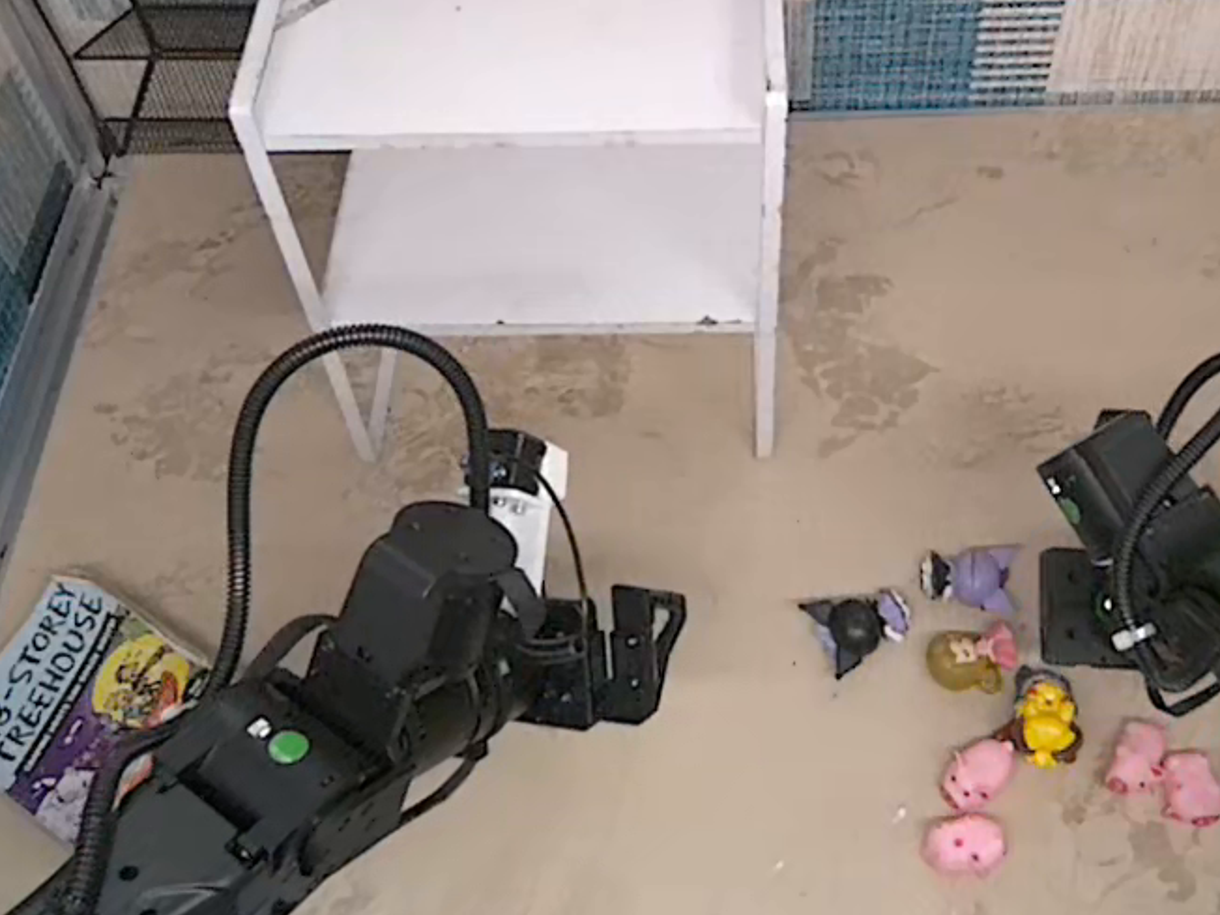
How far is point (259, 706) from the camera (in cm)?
58.3
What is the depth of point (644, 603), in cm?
71.1
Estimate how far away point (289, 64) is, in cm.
81.2
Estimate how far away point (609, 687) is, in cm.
71.7
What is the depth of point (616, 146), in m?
0.769
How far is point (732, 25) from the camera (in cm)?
81.1
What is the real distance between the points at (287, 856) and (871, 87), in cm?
86.3
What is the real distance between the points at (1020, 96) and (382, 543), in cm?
83.0
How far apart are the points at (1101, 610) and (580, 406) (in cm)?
42.2
